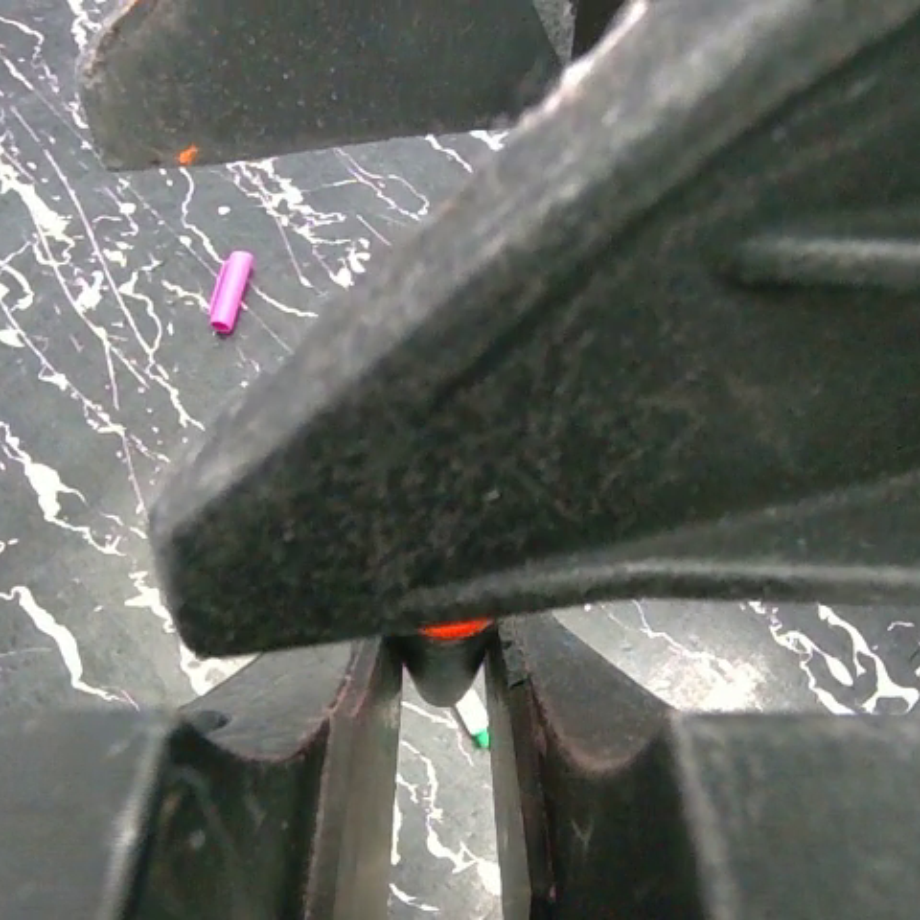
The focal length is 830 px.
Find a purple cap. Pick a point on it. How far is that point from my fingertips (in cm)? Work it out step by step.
Where the fingertips would meet: pixel (443, 567), depth: about 14.9 cm
Purple cap: pixel (236, 267), depth: about 41.0 cm
Ahead = object depth - fingertip depth = 41.0 - 14.9 = 26.1 cm
Right of the fingertips: about -10.6 cm
Down from the fingertips: about -11.7 cm
Total distance = sqrt(ahead^2 + right^2 + down^2) = sqrt(26.1^2 + (-10.6)^2 + (-11.7)^2) = 30.5 cm
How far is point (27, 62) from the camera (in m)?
0.46
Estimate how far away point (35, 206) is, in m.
0.42
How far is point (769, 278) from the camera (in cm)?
3.9
